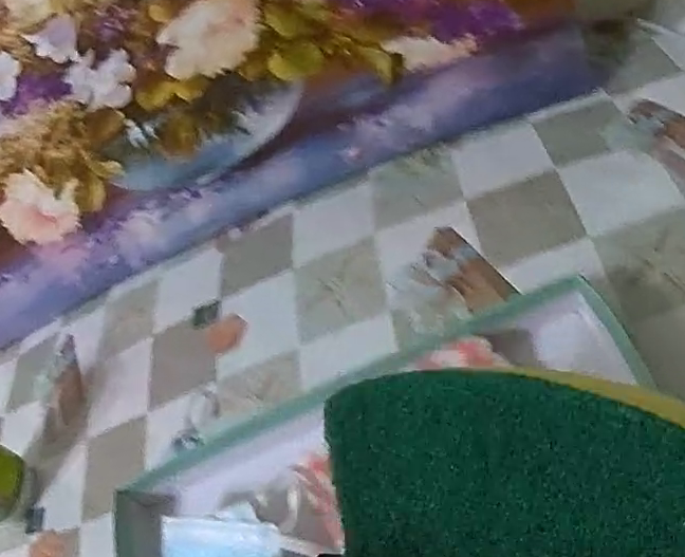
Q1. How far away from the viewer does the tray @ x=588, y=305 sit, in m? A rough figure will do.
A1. 0.31 metres

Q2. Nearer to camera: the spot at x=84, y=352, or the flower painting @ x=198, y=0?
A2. The flower painting @ x=198, y=0

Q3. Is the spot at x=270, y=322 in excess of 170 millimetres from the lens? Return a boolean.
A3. True

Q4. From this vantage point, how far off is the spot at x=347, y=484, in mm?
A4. 102 millimetres

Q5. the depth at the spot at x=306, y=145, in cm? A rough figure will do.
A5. 48 centimetres

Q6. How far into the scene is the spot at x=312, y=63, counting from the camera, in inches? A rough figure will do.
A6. 18 inches

